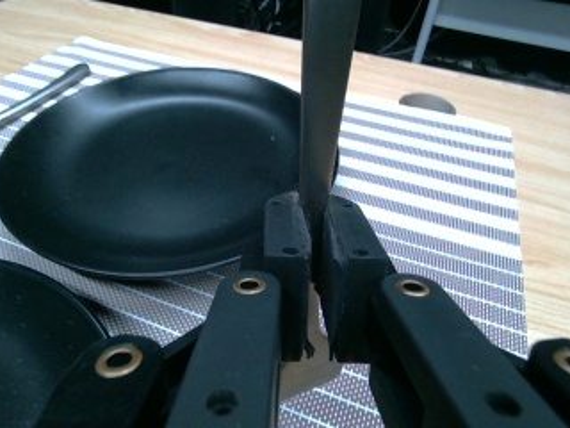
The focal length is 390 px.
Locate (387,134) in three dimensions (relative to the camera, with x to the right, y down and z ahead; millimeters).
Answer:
(82, -64, 314)

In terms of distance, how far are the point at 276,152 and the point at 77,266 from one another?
151 millimetres

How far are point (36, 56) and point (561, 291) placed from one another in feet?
1.60

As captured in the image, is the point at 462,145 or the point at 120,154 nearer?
the point at 120,154

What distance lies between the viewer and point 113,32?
436 mm

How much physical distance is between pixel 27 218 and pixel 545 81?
81.57 inches

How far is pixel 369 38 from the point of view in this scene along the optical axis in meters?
1.50

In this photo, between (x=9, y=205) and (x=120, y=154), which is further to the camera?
(x=120, y=154)

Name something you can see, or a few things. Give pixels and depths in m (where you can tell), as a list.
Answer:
- black plate (141, 170): 0.259 m
- striped placemat (437, 179): 0.277 m
- metal utensil (328, 91)

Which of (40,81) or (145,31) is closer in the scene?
(40,81)

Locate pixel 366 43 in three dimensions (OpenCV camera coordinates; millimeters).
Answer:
(320, -672, 1530)

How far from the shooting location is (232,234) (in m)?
0.22

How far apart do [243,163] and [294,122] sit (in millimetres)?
53

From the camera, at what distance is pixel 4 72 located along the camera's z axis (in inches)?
14.26

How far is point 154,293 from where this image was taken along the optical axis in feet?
0.66

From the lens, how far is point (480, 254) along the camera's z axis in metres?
0.23

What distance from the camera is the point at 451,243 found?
23.5 centimetres

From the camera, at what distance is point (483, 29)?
1468mm
